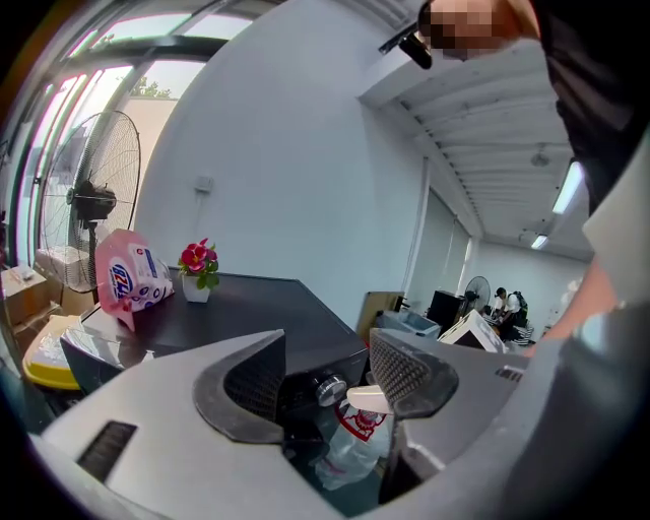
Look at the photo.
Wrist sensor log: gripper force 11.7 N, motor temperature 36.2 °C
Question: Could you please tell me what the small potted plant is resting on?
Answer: The small potted plant is on the black surface.

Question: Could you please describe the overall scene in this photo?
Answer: The photo shows an indoor room with white walls and large windows on the left, seen past the dark-padded jaws of a gripper. A black surface holds a pink package and a small potted plant, and a large fan stands near the windows. A person leans in at the upper right, and other people can be seen in the background.

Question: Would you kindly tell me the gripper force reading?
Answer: 11.7 N

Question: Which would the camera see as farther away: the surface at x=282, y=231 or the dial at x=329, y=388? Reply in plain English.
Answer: The farther one is the surface at x=282, y=231.

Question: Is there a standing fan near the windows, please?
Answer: Yes, there is.

